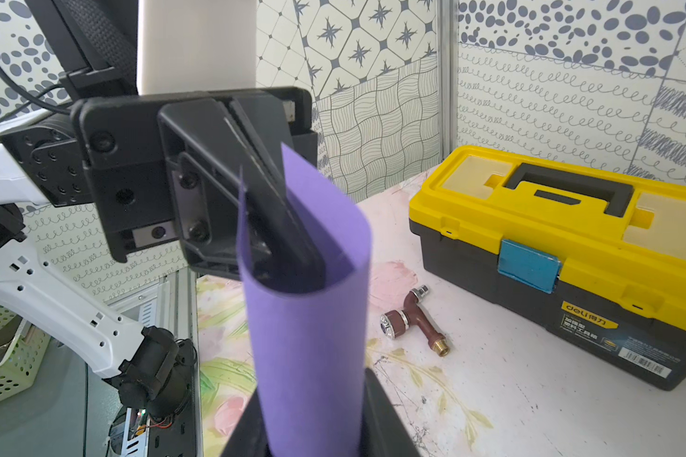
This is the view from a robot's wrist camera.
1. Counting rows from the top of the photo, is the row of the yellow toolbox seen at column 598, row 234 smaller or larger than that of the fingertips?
smaller
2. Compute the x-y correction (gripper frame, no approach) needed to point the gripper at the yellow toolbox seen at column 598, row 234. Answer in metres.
0.323 right / 0.098 down
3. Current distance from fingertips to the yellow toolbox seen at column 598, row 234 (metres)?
0.420
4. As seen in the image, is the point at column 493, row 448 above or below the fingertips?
below
